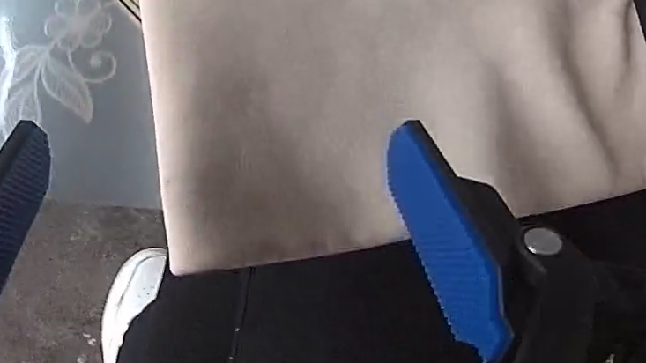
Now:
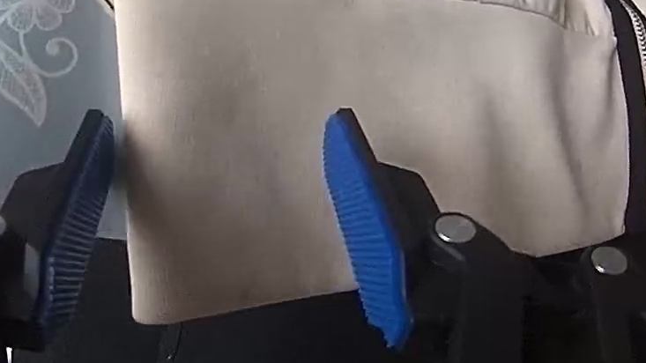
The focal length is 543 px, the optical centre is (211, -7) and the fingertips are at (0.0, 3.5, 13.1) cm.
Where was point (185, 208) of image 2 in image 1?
[209, 184]
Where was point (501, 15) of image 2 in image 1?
out of view
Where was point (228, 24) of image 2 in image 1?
[236, 25]
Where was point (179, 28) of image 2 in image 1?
[193, 33]
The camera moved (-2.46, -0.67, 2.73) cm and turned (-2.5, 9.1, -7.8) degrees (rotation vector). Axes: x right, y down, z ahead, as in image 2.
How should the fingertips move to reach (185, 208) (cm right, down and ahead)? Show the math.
Same point in image 1: (209, 184)
Lens distortion: small
Without the rotation = (209, 184) rotated by (2.5, -9.1, 7.8) degrees = (98, 153)
Disparity in x = 98 − 185 = -87 px
Pixels from centre = 98 − 211 = -113 px
Depth = (focal length × move right − pixels from centre × move ahead) / disparity = (543 × (-2.46) − (-113) × 2.73) / (-87) = (-1335.78 − (-308.49)) / (-87) = -1027.29 / (-87) = 11.8 cm
Right of the camera ≈ -0.6 cm
Down from the camera ≈ 4.9 cm
From the fingertips = (right, down, depth) − fingertips = (-0.6, 4.9, 11.8) − (0.0, 3.5, 13.1) = (-0.6, 1.4, -1.3) cm
Would closing now pinch that exact spot? maybe
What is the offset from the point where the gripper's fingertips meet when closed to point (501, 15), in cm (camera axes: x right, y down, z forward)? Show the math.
Same point in image 1: out of view, so can't triangulate
Depth by eye ≈ 17.5 cm
Right of the camera ≈ 10.4 cm
Down from the camera ≈ 0.8 cm
From the fingertips = (right, down, depth) − fingertips = (10.4, 0.8, 17.5) − (0.0, 3.5, 13.1) = (10.4, -2.7, 4.4) cm
Would closing now pinch that exact spot? no
